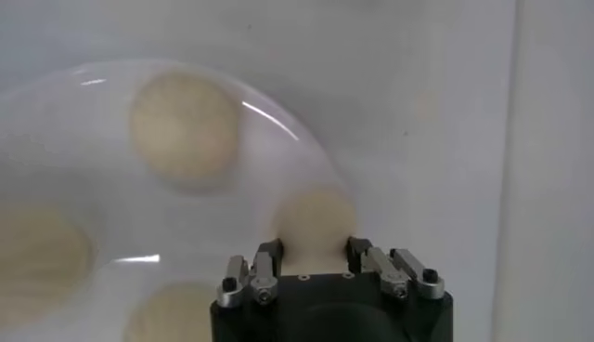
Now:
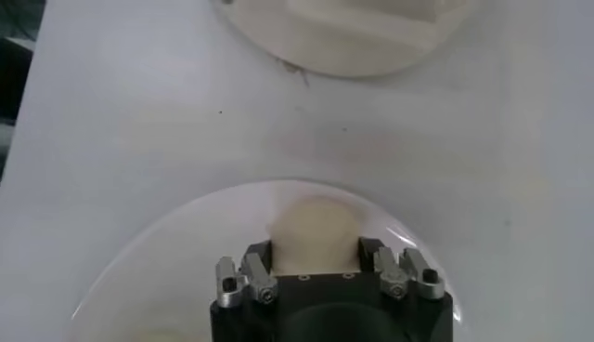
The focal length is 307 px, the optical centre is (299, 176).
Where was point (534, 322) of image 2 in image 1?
[418, 227]
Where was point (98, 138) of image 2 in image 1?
out of view
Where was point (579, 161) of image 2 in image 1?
[476, 92]
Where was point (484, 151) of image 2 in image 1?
[394, 70]
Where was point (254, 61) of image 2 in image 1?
out of view
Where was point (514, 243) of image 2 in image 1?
[411, 157]
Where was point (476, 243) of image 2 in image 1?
[376, 154]
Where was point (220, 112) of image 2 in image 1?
out of view
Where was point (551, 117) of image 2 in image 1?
[458, 48]
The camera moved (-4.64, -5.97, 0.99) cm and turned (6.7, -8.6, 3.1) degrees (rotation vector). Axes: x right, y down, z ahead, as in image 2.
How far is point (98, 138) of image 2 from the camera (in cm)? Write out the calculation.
Match in image 1: out of view, so can't triangulate
Depth ≈ 24.8 cm
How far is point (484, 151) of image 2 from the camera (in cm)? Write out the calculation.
Match in image 1: (394, 70)
Lens distortion: small
Corrected for the turn = (394, 70) rotated by (-6.7, 8.6, -3.1) degrees = (438, 98)
Shift in y = 98 − 151 = -53 px
Pixels from centre = 98 − 176 = -78 px
Depth = (focal length × move down − pixels from centre × move ahead) ÷ shift = (307 × (-5.97) − (-78) × 0.99) ÷ (-53) = (-1832.79 − (-77.22)) ÷ (-53) = -1755.57 ÷ (-53) = 33.1 cm
